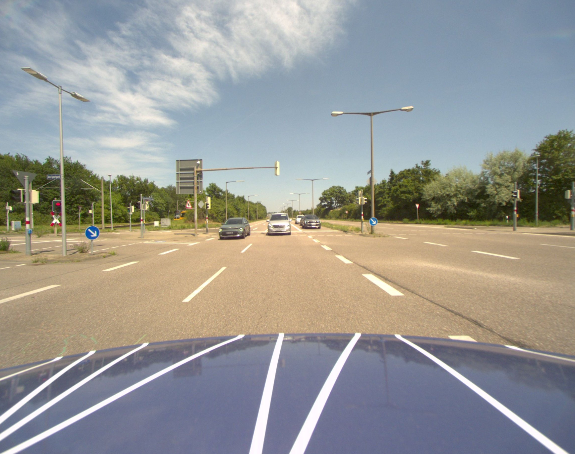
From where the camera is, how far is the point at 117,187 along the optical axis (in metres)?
68.7

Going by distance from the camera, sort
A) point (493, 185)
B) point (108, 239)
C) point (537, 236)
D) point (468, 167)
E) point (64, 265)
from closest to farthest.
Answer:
point (64, 265) < point (537, 236) < point (108, 239) < point (493, 185) < point (468, 167)

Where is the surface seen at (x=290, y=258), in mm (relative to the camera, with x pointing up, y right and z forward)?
(-1196, 112, 8775)

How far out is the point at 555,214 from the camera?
24.6 meters

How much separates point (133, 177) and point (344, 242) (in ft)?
238

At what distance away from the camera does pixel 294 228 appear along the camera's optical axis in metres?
28.0

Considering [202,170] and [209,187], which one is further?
[209,187]

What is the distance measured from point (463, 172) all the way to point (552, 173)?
8.34 m

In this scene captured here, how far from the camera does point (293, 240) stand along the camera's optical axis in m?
14.9

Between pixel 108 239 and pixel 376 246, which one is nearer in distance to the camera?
pixel 376 246

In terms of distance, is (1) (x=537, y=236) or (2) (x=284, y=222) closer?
(1) (x=537, y=236)

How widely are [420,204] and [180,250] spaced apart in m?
39.3

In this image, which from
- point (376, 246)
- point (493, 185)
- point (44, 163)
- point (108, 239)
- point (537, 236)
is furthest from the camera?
point (44, 163)

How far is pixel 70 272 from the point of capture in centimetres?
731

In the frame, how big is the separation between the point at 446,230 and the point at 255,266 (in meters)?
18.0

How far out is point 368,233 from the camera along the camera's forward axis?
59.6 ft

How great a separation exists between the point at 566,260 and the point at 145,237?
79.2 ft

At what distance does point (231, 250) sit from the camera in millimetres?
11465

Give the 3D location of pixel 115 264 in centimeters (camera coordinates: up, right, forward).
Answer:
(-143, -669, 867)

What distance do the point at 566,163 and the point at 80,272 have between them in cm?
4116

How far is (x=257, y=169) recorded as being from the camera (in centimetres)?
1854

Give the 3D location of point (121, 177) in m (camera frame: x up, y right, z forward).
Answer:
(13.82, -46.26, 61.36)

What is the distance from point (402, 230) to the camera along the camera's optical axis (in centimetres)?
1982
